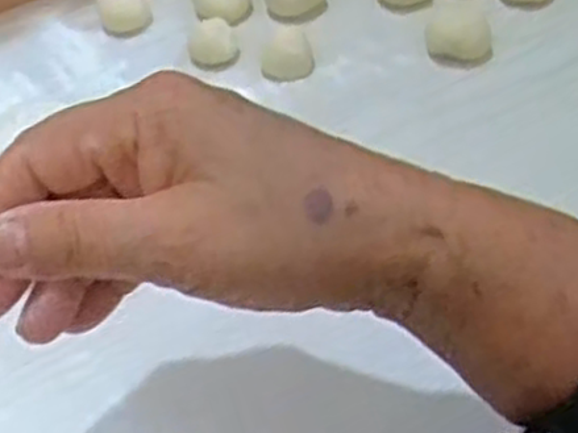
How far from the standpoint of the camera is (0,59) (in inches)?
19.84

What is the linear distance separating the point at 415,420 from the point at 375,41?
0.699 feet

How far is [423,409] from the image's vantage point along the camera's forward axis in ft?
1.139

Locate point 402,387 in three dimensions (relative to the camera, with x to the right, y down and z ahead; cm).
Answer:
(4.3, 6.5, 35.7)

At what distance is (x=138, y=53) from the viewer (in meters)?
0.496

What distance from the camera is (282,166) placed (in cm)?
25.0

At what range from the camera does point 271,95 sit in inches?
18.72

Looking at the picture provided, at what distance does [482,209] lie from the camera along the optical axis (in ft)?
0.859

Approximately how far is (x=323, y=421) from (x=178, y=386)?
0.196 ft

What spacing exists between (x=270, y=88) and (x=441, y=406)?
19.8 cm

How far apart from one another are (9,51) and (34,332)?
0.830 ft

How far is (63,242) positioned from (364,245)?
8.2 centimetres

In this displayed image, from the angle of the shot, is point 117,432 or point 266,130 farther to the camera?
point 117,432

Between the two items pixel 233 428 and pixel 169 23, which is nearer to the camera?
pixel 233 428

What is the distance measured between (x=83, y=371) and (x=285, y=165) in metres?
0.167

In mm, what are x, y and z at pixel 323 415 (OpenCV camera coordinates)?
(13, 75, 356)

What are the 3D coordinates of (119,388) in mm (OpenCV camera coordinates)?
(-67, 68, 371)

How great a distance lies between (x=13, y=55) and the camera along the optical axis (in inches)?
19.92

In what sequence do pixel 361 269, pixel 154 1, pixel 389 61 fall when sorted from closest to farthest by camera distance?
pixel 361 269 → pixel 389 61 → pixel 154 1

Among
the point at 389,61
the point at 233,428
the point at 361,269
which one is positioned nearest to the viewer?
the point at 361,269

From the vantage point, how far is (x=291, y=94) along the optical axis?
1.558 feet

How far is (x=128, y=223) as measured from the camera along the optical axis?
10.05 inches

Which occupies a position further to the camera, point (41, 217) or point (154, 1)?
point (154, 1)
